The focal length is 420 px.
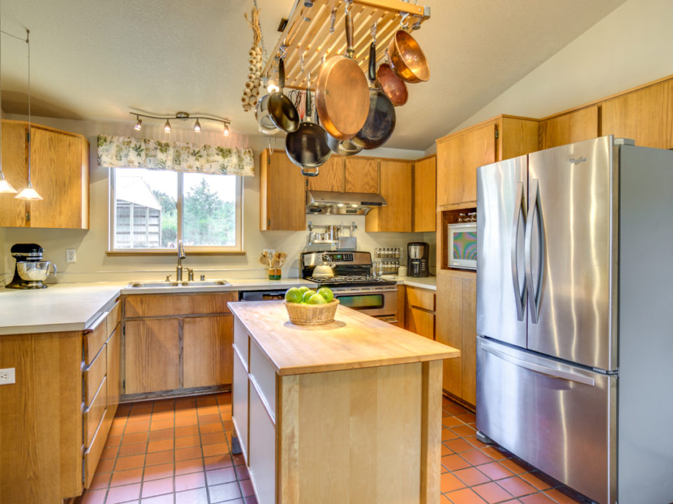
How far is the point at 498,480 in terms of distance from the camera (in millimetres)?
2259

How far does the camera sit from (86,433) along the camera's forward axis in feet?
6.67

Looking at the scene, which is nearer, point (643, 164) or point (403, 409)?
point (403, 409)

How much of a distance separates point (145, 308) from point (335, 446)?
2.42m

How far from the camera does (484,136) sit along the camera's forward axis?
9.90 feet

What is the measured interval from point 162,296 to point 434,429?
100 inches

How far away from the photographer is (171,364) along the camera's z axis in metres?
3.40

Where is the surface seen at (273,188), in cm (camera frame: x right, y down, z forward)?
(-60, -61, 402)

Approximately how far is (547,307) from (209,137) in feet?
10.8

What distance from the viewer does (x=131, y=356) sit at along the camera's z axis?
3295mm

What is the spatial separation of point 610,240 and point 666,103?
3.27 ft

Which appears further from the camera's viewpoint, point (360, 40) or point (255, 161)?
point (255, 161)

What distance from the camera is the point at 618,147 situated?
1.93 m

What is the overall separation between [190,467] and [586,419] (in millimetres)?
2107

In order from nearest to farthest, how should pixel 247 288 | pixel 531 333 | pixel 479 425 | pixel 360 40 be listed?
1. pixel 360 40
2. pixel 531 333
3. pixel 479 425
4. pixel 247 288

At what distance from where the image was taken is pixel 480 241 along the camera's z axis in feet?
9.12

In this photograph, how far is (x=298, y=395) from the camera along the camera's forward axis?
1.37 metres

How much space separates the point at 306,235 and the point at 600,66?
9.46 ft

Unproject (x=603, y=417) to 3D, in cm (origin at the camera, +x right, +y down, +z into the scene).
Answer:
(124, 77, 194)

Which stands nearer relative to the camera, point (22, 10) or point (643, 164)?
point (643, 164)

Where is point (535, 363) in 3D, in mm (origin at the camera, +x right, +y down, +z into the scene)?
(1082, 608, 2271)

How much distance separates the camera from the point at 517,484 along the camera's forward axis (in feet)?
7.30

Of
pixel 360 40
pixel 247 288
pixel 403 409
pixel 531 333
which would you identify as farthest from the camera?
pixel 247 288
